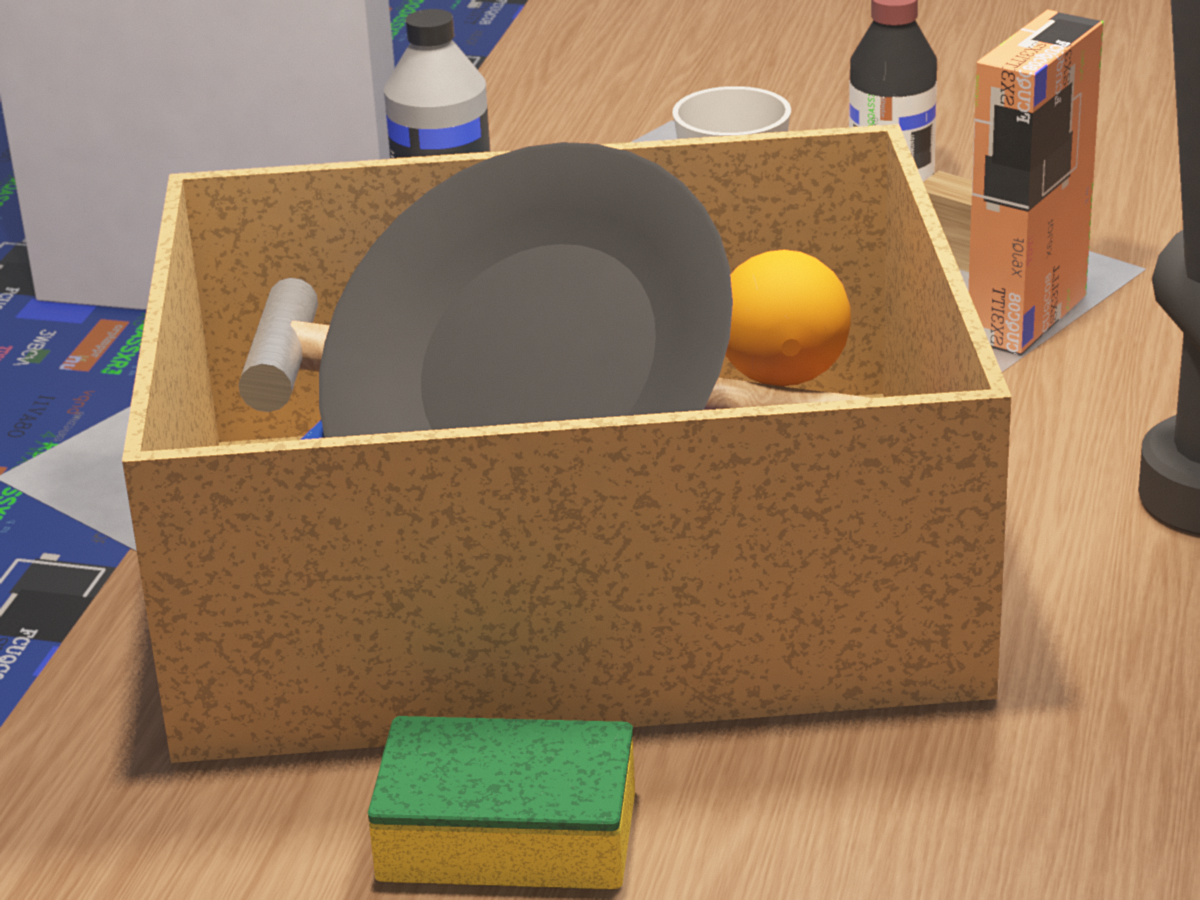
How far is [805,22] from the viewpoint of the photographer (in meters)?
1.997

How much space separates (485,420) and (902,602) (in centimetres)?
23.0

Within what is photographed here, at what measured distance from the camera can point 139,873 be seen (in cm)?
117.1

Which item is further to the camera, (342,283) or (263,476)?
(342,283)

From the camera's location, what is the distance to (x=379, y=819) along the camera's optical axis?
113.8cm

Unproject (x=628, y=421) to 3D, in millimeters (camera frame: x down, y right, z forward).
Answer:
(-13, 13, 1161)

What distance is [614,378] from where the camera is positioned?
50.14 inches

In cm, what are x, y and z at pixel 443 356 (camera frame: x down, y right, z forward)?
(-4.8, -8.0, 132.0)

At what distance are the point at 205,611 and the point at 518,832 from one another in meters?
0.184

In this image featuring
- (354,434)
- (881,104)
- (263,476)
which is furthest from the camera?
(881,104)

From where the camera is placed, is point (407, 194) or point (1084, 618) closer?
point (1084, 618)

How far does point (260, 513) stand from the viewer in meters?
1.169

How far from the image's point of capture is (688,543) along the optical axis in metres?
1.194

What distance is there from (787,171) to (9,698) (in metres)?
1.157

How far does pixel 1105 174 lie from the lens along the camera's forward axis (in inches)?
68.75

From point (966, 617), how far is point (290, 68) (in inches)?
64.98

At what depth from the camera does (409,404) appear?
1.313 meters
